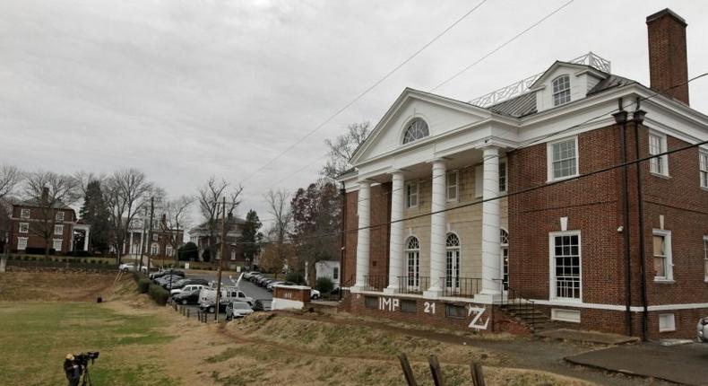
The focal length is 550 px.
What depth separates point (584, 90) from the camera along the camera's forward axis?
64.8 ft

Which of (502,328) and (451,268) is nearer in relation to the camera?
(502,328)

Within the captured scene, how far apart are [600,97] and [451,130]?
6.02m

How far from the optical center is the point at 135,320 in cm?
3869

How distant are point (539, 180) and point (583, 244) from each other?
118 inches

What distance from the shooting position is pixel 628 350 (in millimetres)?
14812

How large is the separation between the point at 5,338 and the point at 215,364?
14734 millimetres

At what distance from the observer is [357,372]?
15.9 m

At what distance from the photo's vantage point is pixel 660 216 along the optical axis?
1891cm

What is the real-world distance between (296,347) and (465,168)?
1094 centimetres

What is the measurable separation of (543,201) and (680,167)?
202 inches

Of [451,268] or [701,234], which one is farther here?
[451,268]

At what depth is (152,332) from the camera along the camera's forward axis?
31.9m

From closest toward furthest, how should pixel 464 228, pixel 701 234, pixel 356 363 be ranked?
1. pixel 356 363
2. pixel 701 234
3. pixel 464 228

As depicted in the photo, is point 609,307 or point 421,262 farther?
point 421,262

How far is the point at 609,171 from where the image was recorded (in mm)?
18719

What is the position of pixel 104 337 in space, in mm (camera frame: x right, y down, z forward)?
(-13587, 7879, 29719)

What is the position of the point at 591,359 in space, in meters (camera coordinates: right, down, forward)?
(5.77, 4.04, 13.28)

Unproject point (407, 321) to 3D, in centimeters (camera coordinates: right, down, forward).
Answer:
(231, 558, 2369)

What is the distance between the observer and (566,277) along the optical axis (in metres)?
19.6

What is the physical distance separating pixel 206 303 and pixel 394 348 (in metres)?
26.7

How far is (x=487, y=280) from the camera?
20.3 meters

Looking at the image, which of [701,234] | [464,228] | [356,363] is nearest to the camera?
[356,363]
